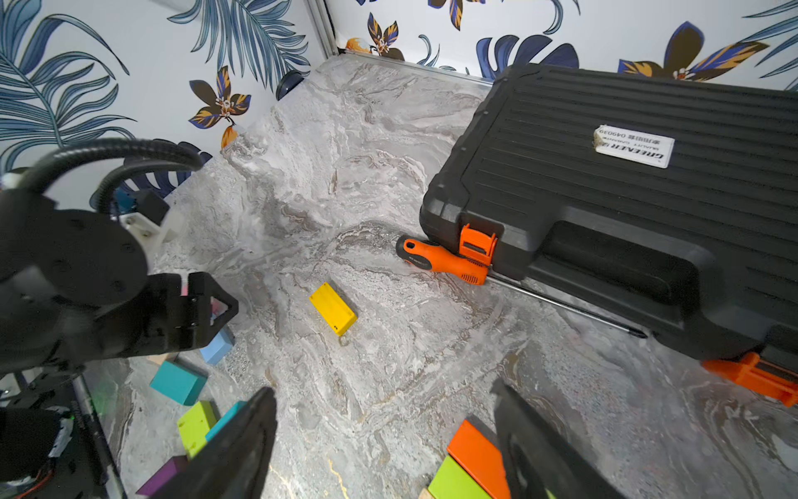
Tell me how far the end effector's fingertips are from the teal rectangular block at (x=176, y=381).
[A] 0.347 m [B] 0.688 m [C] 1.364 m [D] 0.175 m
A
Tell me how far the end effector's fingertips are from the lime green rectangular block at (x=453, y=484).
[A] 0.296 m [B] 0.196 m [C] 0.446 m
B
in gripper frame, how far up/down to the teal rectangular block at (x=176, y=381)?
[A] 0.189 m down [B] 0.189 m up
A
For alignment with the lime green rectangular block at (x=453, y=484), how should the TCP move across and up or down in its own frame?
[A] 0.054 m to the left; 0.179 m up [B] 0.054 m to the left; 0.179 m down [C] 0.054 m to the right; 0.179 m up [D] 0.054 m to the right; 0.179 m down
D
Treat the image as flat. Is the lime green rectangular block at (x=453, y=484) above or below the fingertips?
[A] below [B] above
A
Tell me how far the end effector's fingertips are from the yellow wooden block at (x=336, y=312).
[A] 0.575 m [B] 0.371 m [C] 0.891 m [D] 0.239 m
D
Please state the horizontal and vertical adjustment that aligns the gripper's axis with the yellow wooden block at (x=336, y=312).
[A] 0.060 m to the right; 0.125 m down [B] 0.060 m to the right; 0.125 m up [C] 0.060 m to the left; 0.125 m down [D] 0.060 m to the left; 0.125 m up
C
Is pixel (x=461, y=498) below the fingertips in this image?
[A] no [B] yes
B
